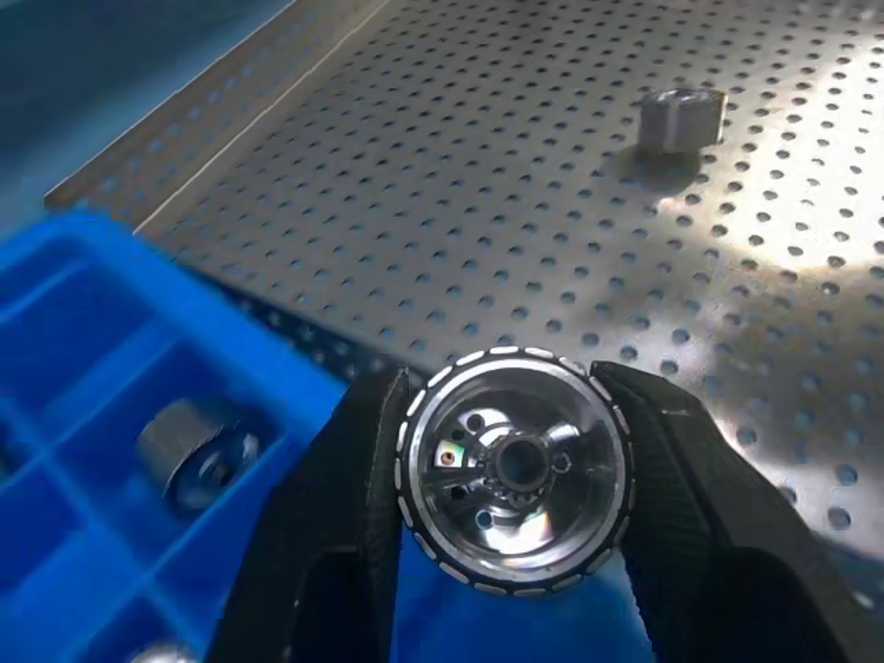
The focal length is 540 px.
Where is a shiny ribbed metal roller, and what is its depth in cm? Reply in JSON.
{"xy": [514, 473], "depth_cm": 8.8}
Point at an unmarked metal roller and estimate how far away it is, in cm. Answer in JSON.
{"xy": [200, 442], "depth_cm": 16.5}
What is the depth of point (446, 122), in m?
0.305
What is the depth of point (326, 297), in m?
0.245
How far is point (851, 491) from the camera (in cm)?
16.6
